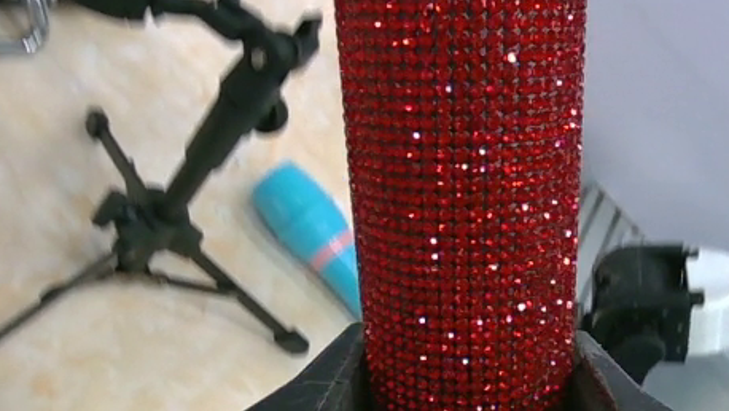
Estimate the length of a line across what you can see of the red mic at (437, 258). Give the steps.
True span ≈ 3.5 cm
Endpoints: (358, 258), (575, 258)
Span in pixels = 575 - 358 = 217 px
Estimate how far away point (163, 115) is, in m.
0.470
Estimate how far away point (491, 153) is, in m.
0.099
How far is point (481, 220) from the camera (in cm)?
10.3
